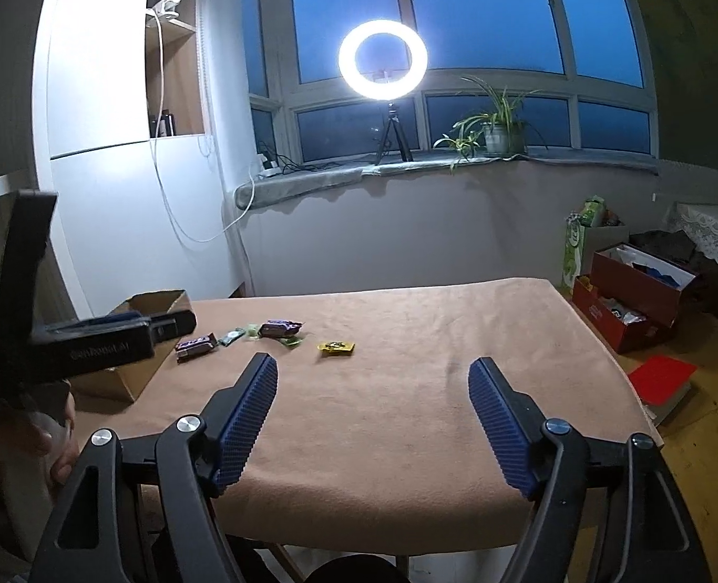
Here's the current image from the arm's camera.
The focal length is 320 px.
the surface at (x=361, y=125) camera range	1.534 m
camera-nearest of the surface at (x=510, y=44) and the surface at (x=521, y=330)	the surface at (x=521, y=330)
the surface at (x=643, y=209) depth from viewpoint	0.809 m
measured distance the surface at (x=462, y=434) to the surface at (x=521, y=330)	0.204 m
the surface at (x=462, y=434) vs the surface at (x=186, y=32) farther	the surface at (x=186, y=32)
